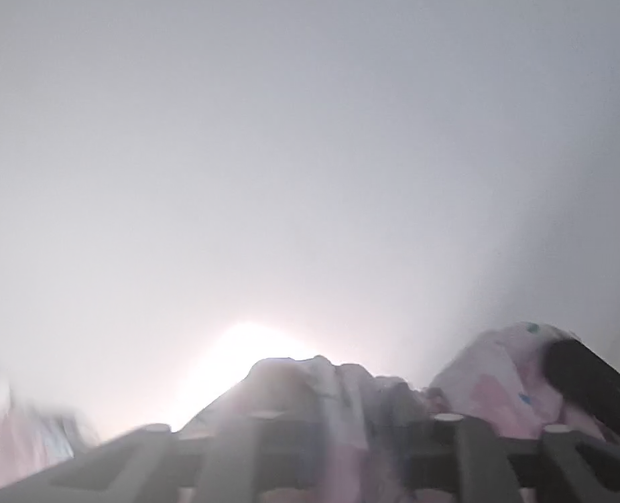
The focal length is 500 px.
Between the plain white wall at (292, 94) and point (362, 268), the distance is 320mm.
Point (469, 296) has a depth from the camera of 970mm.
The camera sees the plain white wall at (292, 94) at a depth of 725mm.
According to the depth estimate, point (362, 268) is 857mm from the camera.
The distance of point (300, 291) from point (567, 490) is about 759mm.
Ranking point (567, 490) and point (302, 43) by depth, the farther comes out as point (302, 43).
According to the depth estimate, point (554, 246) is 1037mm from the camera.
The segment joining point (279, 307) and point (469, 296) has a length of 402mm.
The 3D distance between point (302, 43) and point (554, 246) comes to 721mm.
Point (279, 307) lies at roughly 816mm from the camera.
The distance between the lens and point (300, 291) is 823mm.
